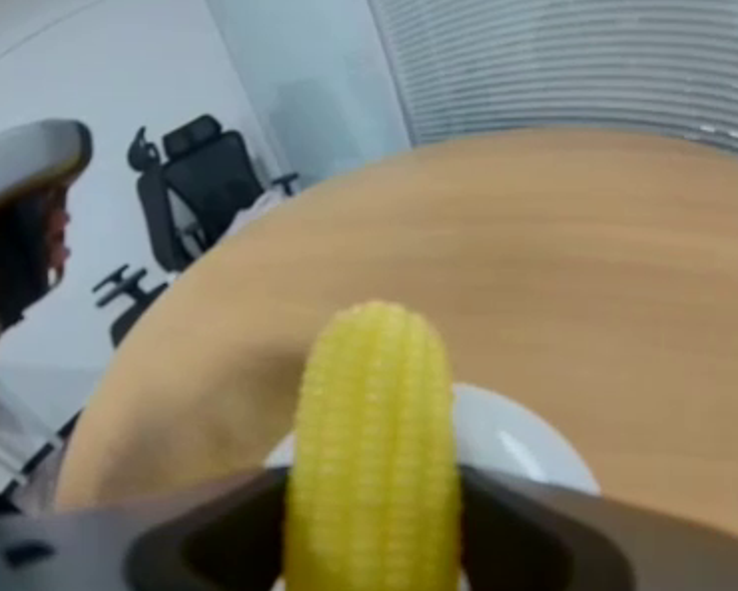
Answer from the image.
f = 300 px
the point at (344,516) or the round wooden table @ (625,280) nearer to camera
The point at (344,516).
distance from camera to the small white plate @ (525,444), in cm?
About 10.5 cm.
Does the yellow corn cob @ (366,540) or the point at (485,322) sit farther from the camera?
The point at (485,322).
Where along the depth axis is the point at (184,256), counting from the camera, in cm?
About 129.7 cm.
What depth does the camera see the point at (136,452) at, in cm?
About 17.9 cm.
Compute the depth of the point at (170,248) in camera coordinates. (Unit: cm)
About 122.7 cm.
